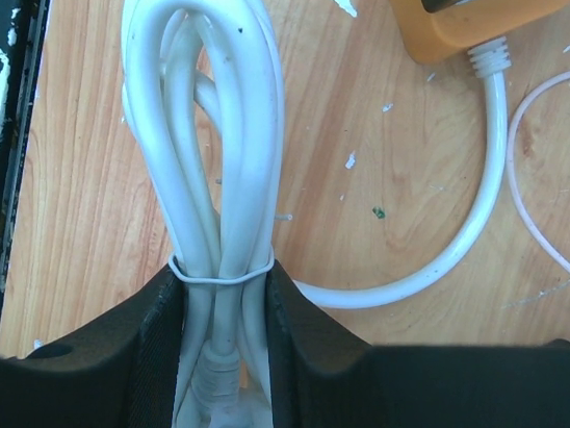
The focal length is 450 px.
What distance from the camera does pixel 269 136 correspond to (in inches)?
4.25

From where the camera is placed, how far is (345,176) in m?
0.19

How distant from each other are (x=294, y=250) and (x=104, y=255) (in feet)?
0.28

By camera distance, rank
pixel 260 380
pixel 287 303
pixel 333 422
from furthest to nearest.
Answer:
pixel 260 380, pixel 287 303, pixel 333 422

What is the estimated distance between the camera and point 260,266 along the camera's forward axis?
127 mm

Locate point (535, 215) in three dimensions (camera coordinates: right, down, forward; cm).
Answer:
(10.5, 0.0, 19.9)

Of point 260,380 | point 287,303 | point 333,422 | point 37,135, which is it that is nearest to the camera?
point 333,422

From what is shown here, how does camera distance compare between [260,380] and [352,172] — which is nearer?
[260,380]

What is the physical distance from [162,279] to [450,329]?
0.459 feet

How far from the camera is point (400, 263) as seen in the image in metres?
0.20

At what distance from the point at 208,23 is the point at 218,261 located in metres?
0.06

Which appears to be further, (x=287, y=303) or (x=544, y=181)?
(x=544, y=181)

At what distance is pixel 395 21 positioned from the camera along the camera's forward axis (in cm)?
18.4

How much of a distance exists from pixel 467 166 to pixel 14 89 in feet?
0.64

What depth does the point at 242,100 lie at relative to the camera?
0.341 feet

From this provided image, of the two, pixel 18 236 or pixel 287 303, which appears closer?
pixel 287 303

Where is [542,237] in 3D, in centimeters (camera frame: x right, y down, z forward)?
(10.9, 1.0, 20.0)

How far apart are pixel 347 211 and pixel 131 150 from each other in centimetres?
9.6

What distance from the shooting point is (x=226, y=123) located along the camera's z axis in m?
0.11

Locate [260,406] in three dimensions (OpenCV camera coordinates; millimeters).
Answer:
(-8, 63, 146)

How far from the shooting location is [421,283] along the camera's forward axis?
19.8 centimetres

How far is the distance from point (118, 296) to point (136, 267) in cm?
1.6

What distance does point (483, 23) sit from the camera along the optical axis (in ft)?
0.51
